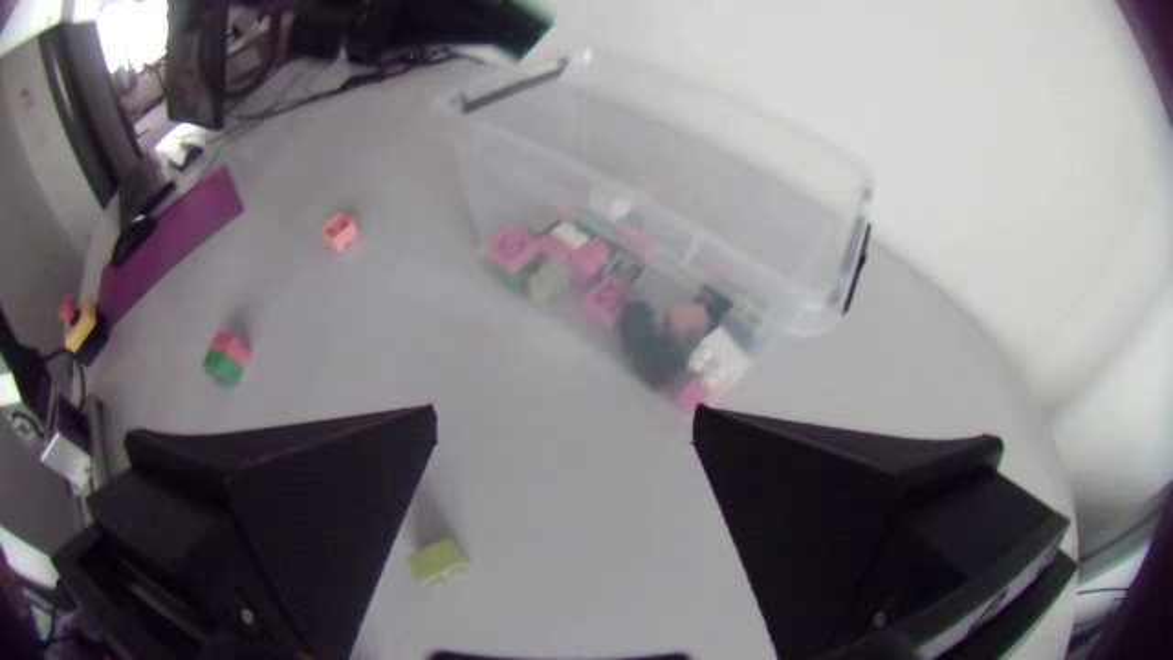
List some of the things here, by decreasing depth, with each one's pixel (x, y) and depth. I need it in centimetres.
1. pink toy brick: [339, 231], 40.3 cm
2. pink toy brick: [514, 246], 32.1 cm
3. light green toy brick: [550, 279], 31.7 cm
4. pink toy brick: [228, 343], 29.2 cm
5. pink toy brick: [695, 391], 28.4 cm
6. pink toy brick: [605, 303], 28.3 cm
7. pink toy brick: [550, 246], 28.1 cm
8. pink toy brick: [589, 259], 25.9 cm
9. light green toy brick: [625, 268], 23.9 cm
10. pink toy brick: [688, 323], 23.2 cm
11. light green toy brick: [442, 560], 21.0 cm
12. light green toy brick: [746, 321], 19.1 cm
13. pink toy brick: [635, 239], 18.9 cm
14. clear plastic box: [684, 226], 17.3 cm

